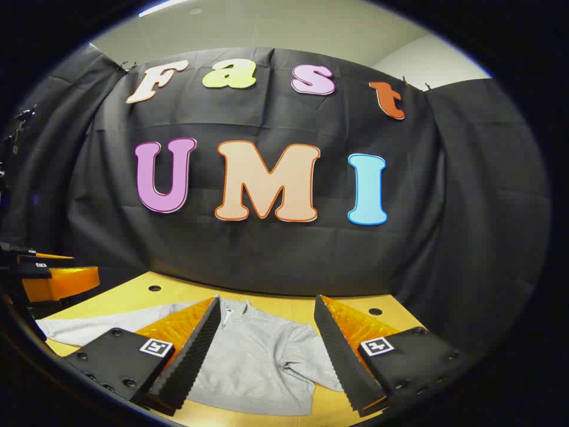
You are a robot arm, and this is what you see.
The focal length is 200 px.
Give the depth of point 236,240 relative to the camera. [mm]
About 661 millimetres from the camera.

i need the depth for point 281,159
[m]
Roughly 0.663 metres.

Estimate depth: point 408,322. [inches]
Close to 17.6 inches.

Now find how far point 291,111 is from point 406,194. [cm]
Straight line: 62.2 centimetres.

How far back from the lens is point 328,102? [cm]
Somewhere near 69.8 centimetres.

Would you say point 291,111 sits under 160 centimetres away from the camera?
Yes

